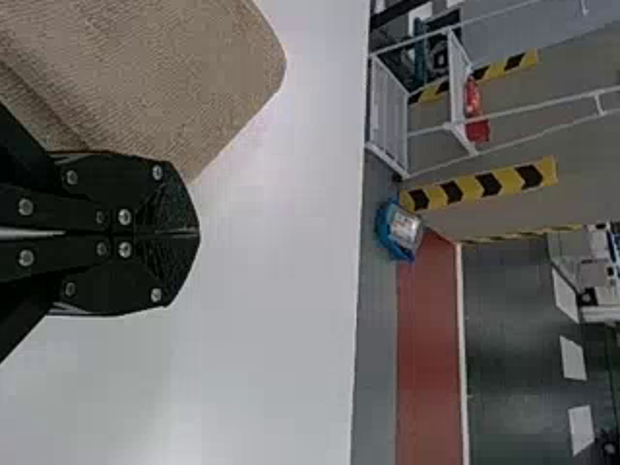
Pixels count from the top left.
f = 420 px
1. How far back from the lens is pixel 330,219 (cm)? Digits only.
40.9
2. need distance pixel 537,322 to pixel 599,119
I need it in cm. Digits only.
358.6
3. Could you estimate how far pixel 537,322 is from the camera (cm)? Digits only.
466.2
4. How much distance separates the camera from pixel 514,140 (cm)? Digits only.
194.6
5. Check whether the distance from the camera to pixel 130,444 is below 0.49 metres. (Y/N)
Y
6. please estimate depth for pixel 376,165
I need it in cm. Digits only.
220.5
